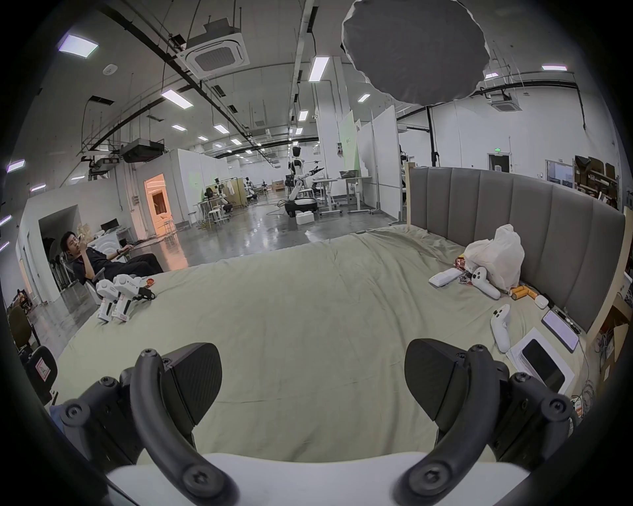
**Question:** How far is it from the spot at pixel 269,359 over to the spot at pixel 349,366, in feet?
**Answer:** Around 0.6 feet

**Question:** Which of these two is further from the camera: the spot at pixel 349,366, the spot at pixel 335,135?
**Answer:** The spot at pixel 335,135

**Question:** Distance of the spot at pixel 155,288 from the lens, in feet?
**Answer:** Around 2.4 feet

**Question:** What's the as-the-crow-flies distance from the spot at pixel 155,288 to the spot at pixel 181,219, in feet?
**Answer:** Around 21.3 feet

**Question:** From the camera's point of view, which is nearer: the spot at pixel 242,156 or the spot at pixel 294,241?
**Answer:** The spot at pixel 294,241

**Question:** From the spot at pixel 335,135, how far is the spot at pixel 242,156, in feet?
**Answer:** Around 12.0 feet

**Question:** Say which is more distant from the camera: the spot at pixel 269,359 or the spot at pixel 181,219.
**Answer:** The spot at pixel 181,219

